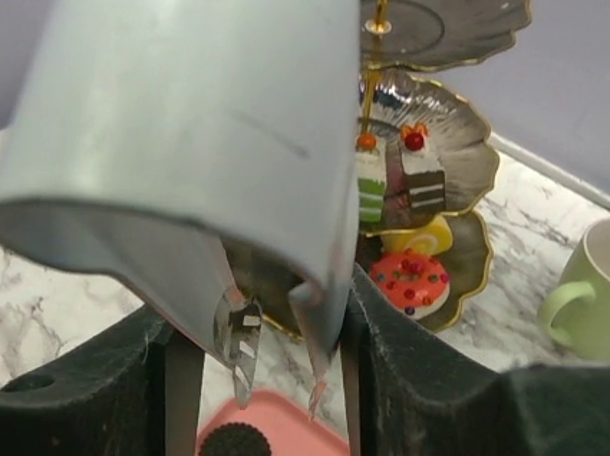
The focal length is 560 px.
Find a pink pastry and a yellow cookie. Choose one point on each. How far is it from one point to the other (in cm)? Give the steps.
Pink pastry: at (409, 277), depth ≈ 45.5 cm
Yellow cookie: at (432, 240), depth ≈ 46.3 cm
Offset in the image plane ≈ 3.6 cm
Depth offset = 46.3 − 45.5 = 0.8 cm
Total distance = √(offset in the image plane² + depth offset²) = √(3.6² + 0.8²) = 3.7 cm
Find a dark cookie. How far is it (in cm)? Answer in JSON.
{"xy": [234, 455], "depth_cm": 38.8}
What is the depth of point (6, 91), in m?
0.67
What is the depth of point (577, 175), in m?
0.64
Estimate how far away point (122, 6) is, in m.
0.07
